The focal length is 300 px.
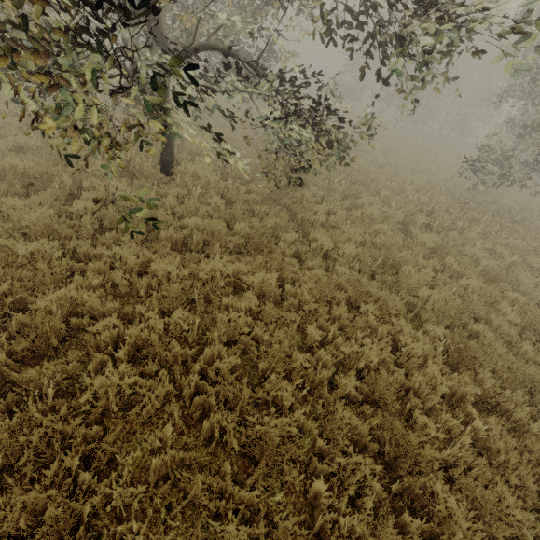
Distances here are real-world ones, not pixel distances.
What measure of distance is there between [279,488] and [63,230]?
18.2 feet

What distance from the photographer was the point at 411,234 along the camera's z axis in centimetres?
933

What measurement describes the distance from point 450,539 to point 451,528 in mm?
174

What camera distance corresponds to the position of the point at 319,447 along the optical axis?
12.1 feet

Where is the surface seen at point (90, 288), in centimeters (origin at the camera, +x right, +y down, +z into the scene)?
(-290, 30, 482)

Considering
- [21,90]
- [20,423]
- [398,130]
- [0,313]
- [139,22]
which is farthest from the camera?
[398,130]

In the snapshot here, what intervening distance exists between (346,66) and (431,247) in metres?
28.9

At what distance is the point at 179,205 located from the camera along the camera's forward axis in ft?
25.0

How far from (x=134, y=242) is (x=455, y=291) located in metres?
7.33

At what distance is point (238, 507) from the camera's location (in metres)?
2.81

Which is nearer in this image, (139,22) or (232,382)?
(139,22)

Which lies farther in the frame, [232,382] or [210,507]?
[232,382]

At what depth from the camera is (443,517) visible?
3.18 metres

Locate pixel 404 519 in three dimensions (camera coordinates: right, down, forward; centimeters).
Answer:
(143, 265, 323)

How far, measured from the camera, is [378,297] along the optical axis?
5893mm

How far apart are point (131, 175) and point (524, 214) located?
1528 centimetres

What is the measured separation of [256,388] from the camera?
153 inches

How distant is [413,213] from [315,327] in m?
7.81

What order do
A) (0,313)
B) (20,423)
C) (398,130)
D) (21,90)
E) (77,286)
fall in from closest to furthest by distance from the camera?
(21,90) < (20,423) < (0,313) < (77,286) < (398,130)

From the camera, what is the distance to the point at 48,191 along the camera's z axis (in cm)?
603

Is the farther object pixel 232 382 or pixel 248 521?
pixel 232 382

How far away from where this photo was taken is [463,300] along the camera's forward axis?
21.9ft
